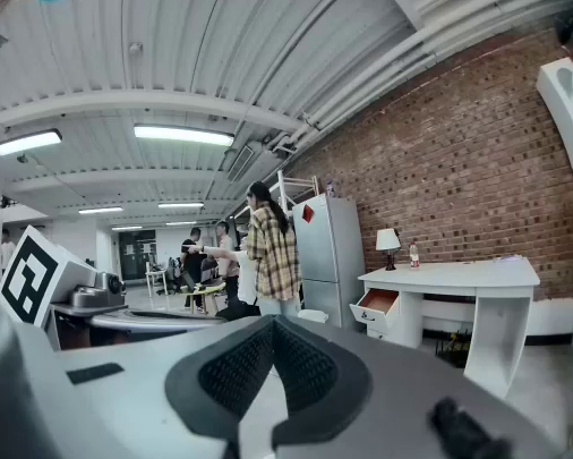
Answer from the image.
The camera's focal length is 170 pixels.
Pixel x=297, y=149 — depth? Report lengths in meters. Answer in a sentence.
The distance between the lens and pixel x=297, y=149 is 2.419 m.
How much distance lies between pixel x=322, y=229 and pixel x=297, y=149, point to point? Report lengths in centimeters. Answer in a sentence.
The actual distance between pixel x=322, y=229 and pixel x=297, y=149 is close to 146.0 cm.
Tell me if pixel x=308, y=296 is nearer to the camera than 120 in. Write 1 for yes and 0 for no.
1
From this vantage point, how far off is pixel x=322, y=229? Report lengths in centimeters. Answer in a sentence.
Pixel x=322, y=229 sits 162.3 cm from the camera.
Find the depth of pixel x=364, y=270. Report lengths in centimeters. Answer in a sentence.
The estimated depth of pixel x=364, y=270 from the camera is 180.9 cm.
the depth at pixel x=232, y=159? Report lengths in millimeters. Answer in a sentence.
Measured from the camera, pixel x=232, y=159 is 3078 mm away.
